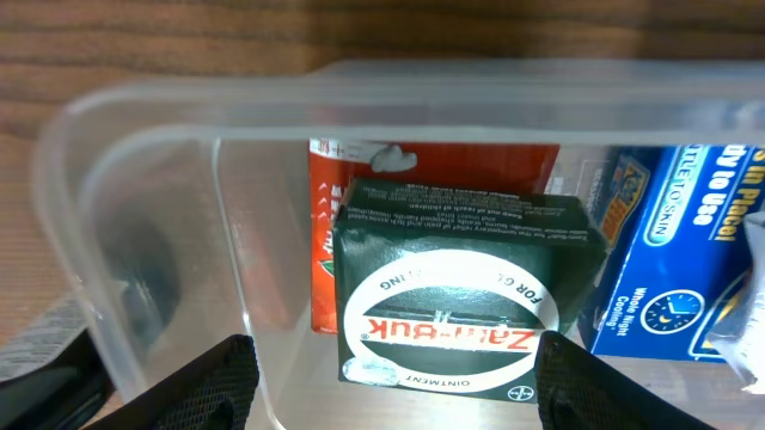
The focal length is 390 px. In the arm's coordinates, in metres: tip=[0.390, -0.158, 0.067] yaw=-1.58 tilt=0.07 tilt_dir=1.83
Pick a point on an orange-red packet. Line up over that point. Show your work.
Orange-red packet: at (506, 167)
Where the gripper would land: (385, 317)
Gap right in the image ≈ 0.034 m
Gap up in the image ≈ 0.034 m
Image right, in the arm's axes = (cos(yaw), sin(yaw)) = (cos(-1.58), sin(-1.58)) = (-0.009, -1.000)
Image up, in the arm's axes = (-sin(yaw), cos(yaw)) = (1.000, -0.009)
Move = gap right * image right + gap up * image up = 0.034 * (-0.009, -1.000) + 0.034 * (1.000, -0.009) = (0.034, -0.034) m
Target = tip + move = (0.390, -0.158) + (0.034, -0.034) = (0.424, -0.192) m
Distance to move = sqrt(0.034^2 + (-0.034)^2) = 0.048 m
Already lined up (within 0.02 m)? 0.048 >= 0.02, so no
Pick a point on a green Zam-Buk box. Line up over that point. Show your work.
Green Zam-Buk box: at (469, 264)
Where the gripper would land: (385, 317)
Gap right in the image ≈ 0.022 m
Gap up in the image ≈ 0.018 m
Image right, in the arm's axes = (cos(yaw), sin(yaw)) = (cos(-1.58), sin(-1.58)) = (-0.009, -1.000)
Image up, in the arm's axes = (-sin(yaw), cos(yaw)) = (1.000, -0.009)
Move = gap right * image right + gap up * image up = 0.022 * (-0.009, -1.000) + 0.018 * (1.000, -0.009) = (0.018, -0.022) m
Target = tip + move = (0.390, -0.158) + (0.018, -0.022) = (0.408, -0.180) m
Distance to move = sqrt(0.018^2 + (-0.022)^2) = 0.028 m
Already lined up (within 0.02 m)? 0.028 >= 0.02, so no
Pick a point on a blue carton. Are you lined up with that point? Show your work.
Blue carton: at (684, 191)
Where the gripper would land: (385, 317)
Gap right in the image ≈ 0.086 m
Gap up in the image ≈ 0.030 m
Image right, in the arm's axes = (cos(yaw), sin(yaw)) = (cos(-1.58), sin(-1.58)) = (-0.009, -1.000)
Image up, in the arm's axes = (-sin(yaw), cos(yaw)) = (1.000, -0.009)
Move = gap right * image right + gap up * image up = 0.086 * (-0.009, -1.000) + 0.030 * (1.000, -0.009) = (0.029, -0.086) m
Target = tip + move = (0.390, -0.158) + (0.029, -0.086) = (0.419, -0.244) m
Distance to move = sqrt(0.029^2 + (-0.086)^2) = 0.091 m
Lined up (within 0.02 m)? 0.091 >= 0.02, so no
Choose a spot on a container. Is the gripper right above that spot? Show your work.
Container: at (173, 155)
Where the gripper would land: (385, 317)
Gap right in the image ≈ -0.089 m
Gap up in the image ≈ 0.023 m
Image right, in the arm's axes = (cos(yaw), sin(yaw)) = (cos(-1.58), sin(-1.58)) = (-0.009, -1.000)
Image up, in the arm's axes = (-sin(yaw), cos(yaw)) = (1.000, -0.009)
Move = gap right * image right + gap up * image up = -0.089 * (-0.009, -1.000) + 0.023 * (1.000, -0.009) = (0.024, 0.089) m
Target = tip + move = (0.390, -0.158) + (0.024, 0.089) = (0.414, -0.069) m
Distance to move = sqrt(0.024^2 + 0.089^2) = 0.092 m
Lined up (within 0.02 m)? 0.092 >= 0.02, so no
